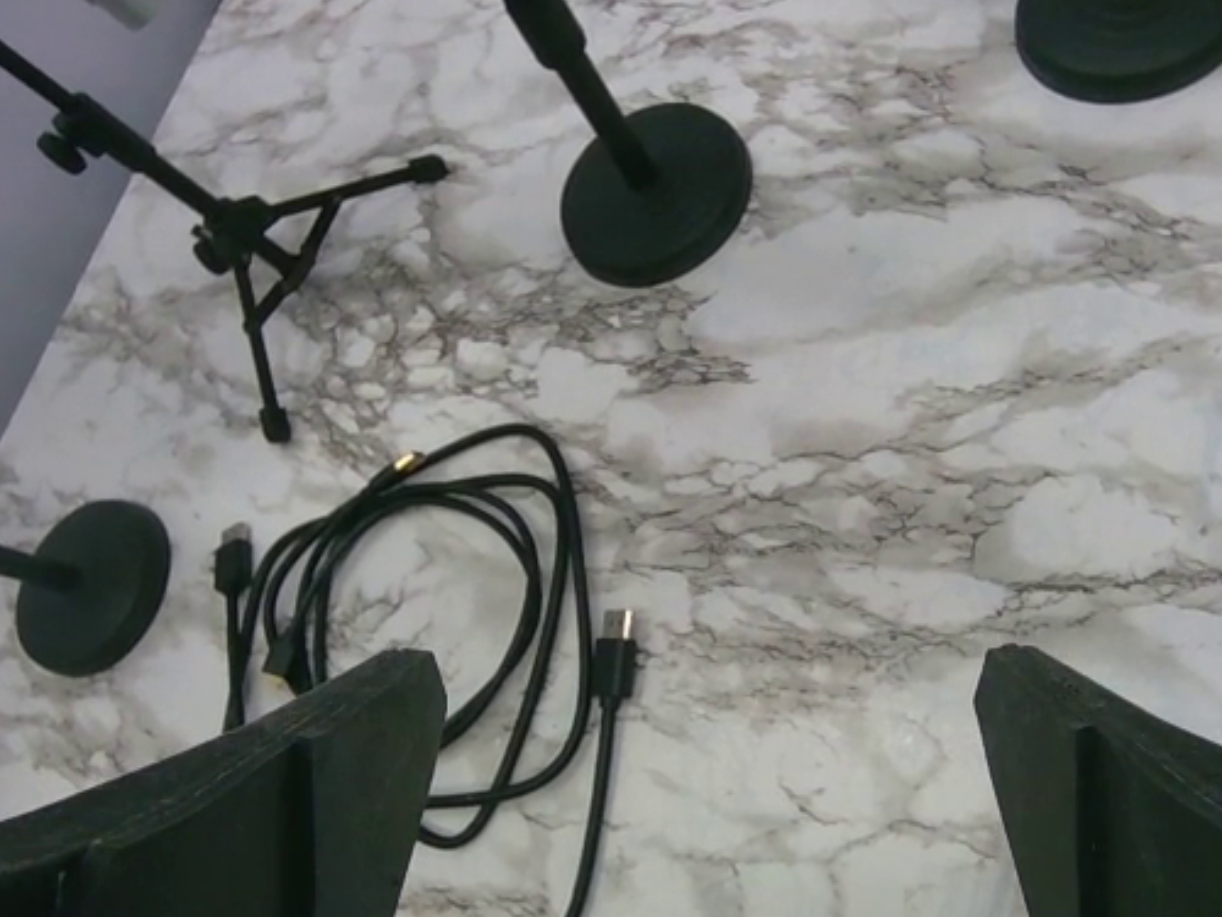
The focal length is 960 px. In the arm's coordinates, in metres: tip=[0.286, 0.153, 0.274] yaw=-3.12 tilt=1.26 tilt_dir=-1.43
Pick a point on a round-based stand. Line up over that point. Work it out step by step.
Round-based stand: pixel (1118, 25)
Spot straight below the gripper: (955, 817)
Offset right in the picture ≈ 0.110 m
Offset up in the picture ≈ 0.350 m
Picture right, in the arm's axes = (cos(yaw), sin(yaw)) = (cos(-3.12), sin(-3.12)) = (-1.000, -0.022)
Picture up, in the arm's axes = (-sin(yaw), cos(yaw)) = (0.022, -1.000)
Move = offset right × picture right + offset up × picture up = 0.110 × (-1.000, -0.022) + 0.350 × (0.022, -1.000) = (-0.102, -0.352) m
Goal = tip + move = (0.286, 0.153) + (-0.102, -0.352) = (0.184, -0.199) m
Length of the move = √((-0.102)² + (-0.352)²) = 0.366 m
Lined up to begin with (within 0.02 m)? 0.366 ≥ 0.02, so no
